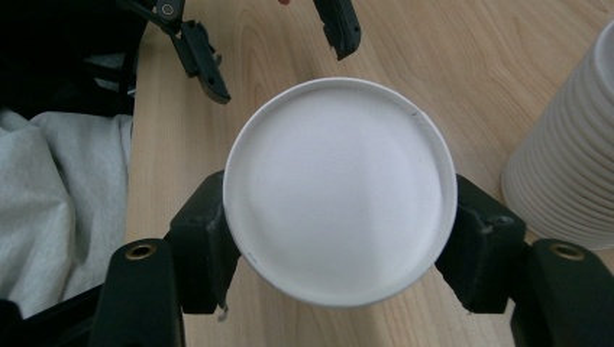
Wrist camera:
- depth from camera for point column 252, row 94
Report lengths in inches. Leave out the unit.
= 11.2
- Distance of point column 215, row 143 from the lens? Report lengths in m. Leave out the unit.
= 0.266
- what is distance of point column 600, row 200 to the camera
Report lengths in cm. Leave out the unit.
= 13.4
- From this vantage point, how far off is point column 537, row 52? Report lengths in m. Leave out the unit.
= 0.242
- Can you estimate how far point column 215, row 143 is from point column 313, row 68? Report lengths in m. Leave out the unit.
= 0.110
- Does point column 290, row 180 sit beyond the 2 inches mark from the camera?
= yes
